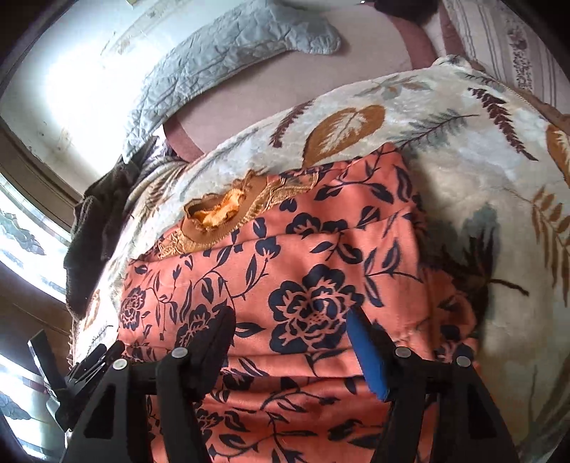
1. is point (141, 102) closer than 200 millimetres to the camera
No
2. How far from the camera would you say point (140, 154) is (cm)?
59.7 centimetres from the camera.
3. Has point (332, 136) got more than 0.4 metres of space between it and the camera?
No
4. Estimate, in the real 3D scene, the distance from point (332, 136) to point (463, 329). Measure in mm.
Somewhere around 297 millimetres.
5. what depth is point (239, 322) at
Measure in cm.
Point (239, 322) sits about 18.4 centimetres away.
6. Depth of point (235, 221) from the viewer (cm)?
Roughly 27.1 centimetres from the viewpoint.
